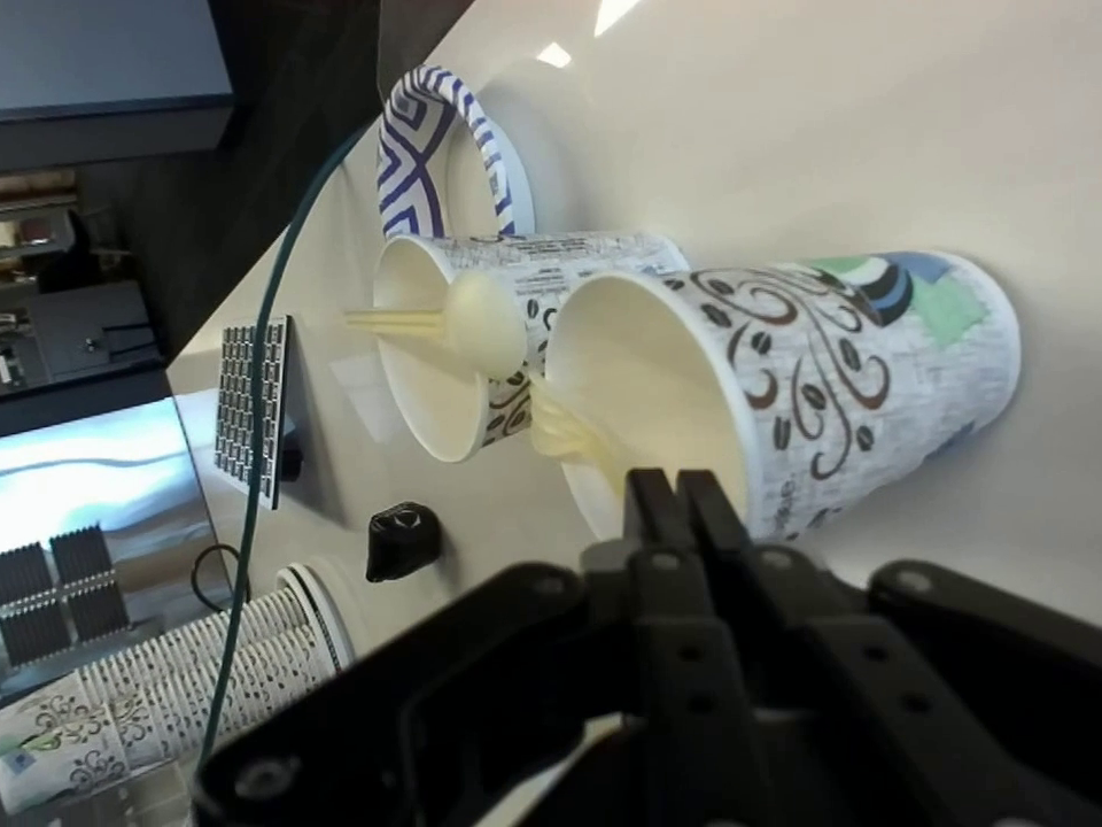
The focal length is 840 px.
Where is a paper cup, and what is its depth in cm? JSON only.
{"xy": [792, 377], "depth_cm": 17.9}
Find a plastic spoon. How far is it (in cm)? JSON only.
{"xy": [476, 325], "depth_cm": 27.3}
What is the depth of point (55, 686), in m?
0.995
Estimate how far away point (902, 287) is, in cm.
21.6
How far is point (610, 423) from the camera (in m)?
0.234
